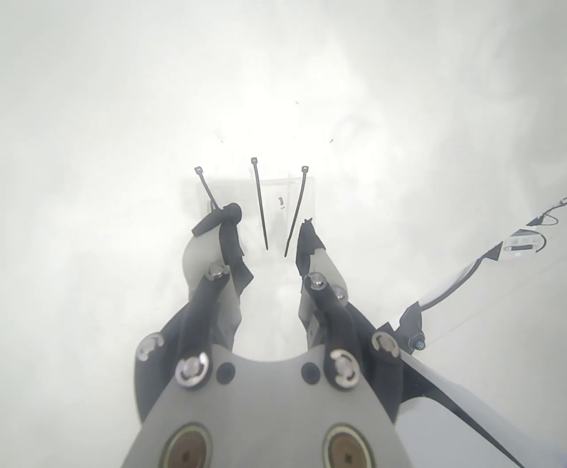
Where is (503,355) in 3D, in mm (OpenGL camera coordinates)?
(1549, -822, -1322)

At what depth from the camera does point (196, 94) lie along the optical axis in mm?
173

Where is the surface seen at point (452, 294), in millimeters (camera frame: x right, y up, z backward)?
(1053, -360, -1157)

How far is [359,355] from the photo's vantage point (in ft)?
0.213

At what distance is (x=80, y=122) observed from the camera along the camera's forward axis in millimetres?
165

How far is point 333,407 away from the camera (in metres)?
0.052

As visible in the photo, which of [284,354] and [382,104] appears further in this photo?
[284,354]

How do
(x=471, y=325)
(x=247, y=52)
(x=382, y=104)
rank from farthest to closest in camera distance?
(x=471, y=325) > (x=382, y=104) > (x=247, y=52)

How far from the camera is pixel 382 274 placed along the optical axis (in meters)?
0.241

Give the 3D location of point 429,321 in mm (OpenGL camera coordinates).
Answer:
(937, -536, -1183)

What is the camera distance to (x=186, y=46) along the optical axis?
16.4cm

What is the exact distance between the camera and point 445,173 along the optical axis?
22.3 centimetres

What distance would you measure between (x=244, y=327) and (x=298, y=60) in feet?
0.912

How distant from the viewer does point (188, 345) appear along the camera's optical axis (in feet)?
0.216

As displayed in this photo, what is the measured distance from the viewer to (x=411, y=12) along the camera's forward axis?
182 mm

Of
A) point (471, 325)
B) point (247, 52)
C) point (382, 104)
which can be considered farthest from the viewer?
point (471, 325)

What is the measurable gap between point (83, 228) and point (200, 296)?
0.177 meters

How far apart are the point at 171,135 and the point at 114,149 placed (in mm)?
50

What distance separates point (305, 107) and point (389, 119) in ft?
0.289

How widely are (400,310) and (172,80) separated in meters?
0.354

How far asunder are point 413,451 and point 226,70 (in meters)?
0.431

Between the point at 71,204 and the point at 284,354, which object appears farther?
the point at 284,354

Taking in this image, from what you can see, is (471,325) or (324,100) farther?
(471,325)
